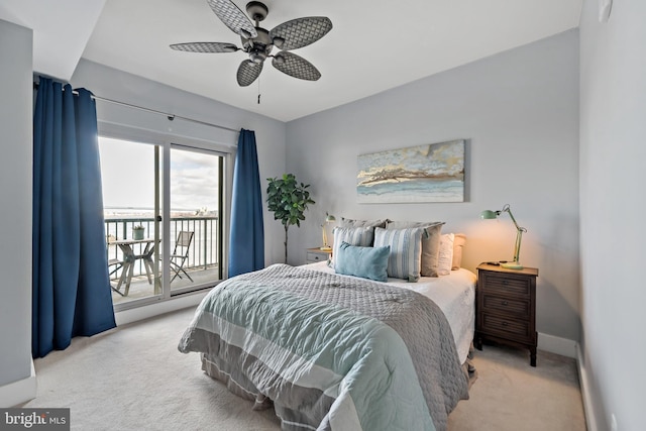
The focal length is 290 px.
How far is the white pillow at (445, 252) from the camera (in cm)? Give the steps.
Edge pixels: (447, 233), (444, 275)
Real size ≈ 38.2 cm
Apparent size = √((447 − 444)² + (275 − 233)²) = 42 px
Distance from the camera = focal length × real size / apparent size = 290 × 38.2 / 42 = 263.8 cm
